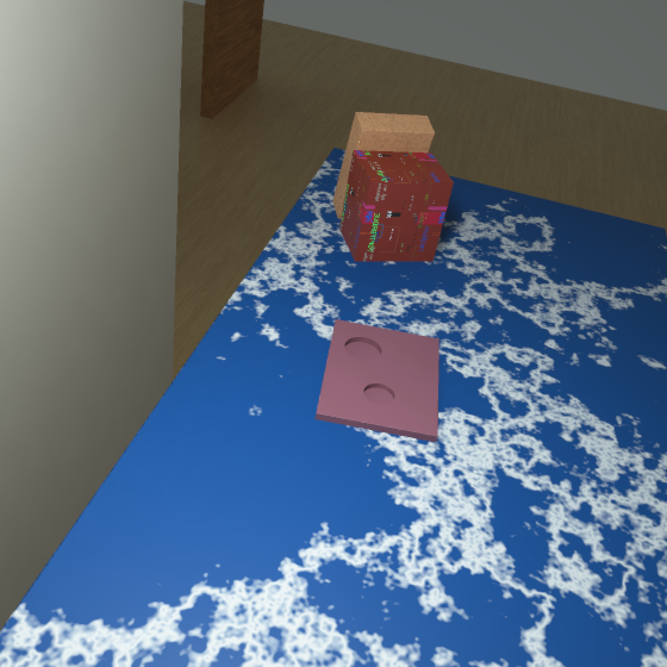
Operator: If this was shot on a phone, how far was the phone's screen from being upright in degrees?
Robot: 36°
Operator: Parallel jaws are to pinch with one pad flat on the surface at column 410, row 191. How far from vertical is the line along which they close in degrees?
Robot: 90°
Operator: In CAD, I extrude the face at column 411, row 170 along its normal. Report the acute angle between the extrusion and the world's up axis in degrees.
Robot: 0°
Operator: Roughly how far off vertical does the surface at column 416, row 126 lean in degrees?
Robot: 74°
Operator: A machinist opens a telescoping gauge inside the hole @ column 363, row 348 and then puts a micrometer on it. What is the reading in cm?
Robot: 4 centimeters
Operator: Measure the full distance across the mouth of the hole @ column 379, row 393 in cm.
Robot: 3 centimeters
